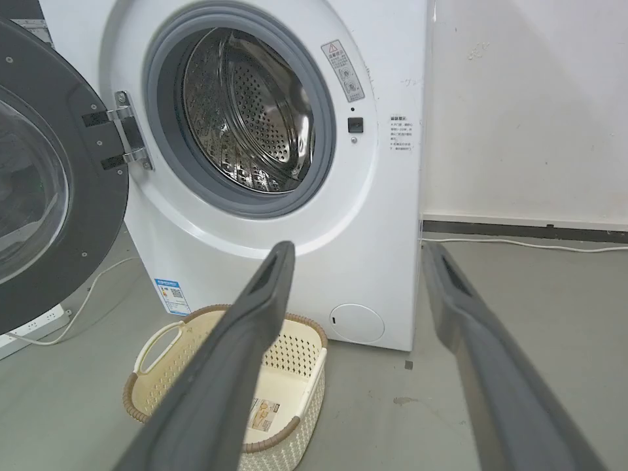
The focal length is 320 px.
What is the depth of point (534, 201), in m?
0.967
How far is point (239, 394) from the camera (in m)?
0.068
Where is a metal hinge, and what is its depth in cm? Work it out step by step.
Pixel: (120, 115)
Opposite edges: (114, 94), (137, 161)
Size in pixels = √((137 - 114)² + (161 - 94)²) = 71 px
True size ≈ 11.6 cm
Distance = focal length × true size / size in pixels = 320 × 11.6 / 71 = 52.3 cm
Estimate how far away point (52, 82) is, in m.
0.446
